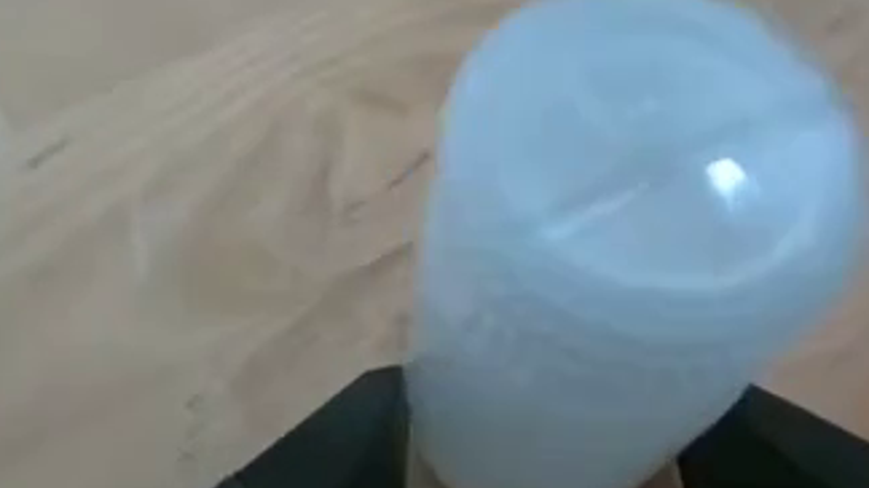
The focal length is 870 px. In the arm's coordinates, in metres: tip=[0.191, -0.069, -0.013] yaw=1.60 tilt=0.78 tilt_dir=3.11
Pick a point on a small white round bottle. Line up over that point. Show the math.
Small white round bottle: pixel (631, 248)
Spot straight below the gripper: (543, 392)
Error right in the picture ≈ 0.001 m
Error up in the picture ≈ 0.000 m
Picture right, in the arm's axes = (cos(yaw), sin(yaw)) = (cos(1.60), sin(1.60)) = (-0.029, 1.000)
Picture up, in the arm's axes = (-sin(yaw), cos(yaw)) = (-1.000, -0.029)
Move = error right × picture right + error up × picture up = 0.001 × (-0.029, 1.000) + 0.000 × (-1.000, -0.029) = (0.000, 0.001) m
Target = tip + move = (0.191, -0.069) + (0.000, 0.001) = (0.191, -0.068) m
Length of the move = √(0.000² + 0.001²) = 0.001 m
Lined up to begin with (within 0.02 m)? 0.001 < 0.02, so yes
